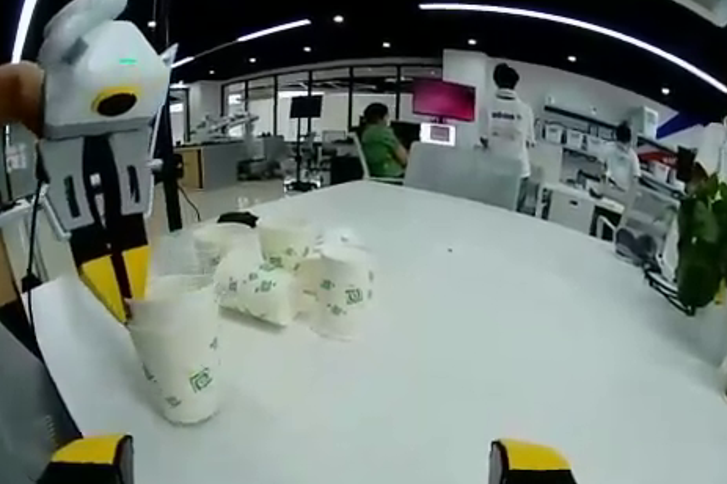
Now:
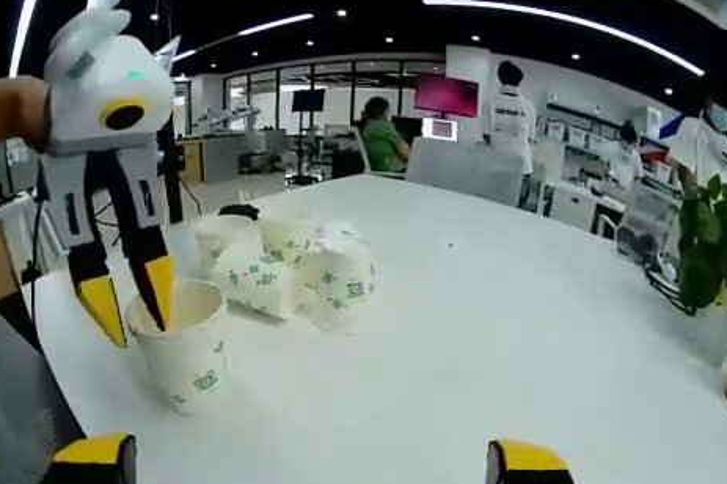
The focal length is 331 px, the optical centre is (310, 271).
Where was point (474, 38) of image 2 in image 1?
[471, 42]
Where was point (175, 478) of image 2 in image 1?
[173, 483]
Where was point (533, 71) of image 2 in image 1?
[529, 74]
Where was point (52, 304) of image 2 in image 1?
[51, 309]
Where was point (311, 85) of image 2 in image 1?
[309, 91]
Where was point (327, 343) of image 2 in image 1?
[326, 348]
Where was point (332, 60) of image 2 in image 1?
[329, 66]
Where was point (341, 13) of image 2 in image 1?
[338, 19]
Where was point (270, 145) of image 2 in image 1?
[269, 151]
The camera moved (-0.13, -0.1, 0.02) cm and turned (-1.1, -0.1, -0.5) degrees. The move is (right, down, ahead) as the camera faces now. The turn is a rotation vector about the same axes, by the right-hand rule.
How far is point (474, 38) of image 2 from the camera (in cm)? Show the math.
Same point in image 1: (471, 42)
Lens distortion: too large to triangulate
Estimated depth: about 291.3 cm
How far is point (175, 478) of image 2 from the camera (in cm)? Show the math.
Same point in image 1: (173, 483)
Lens distortion: too large to triangulate
Estimated depth: about 16.8 cm
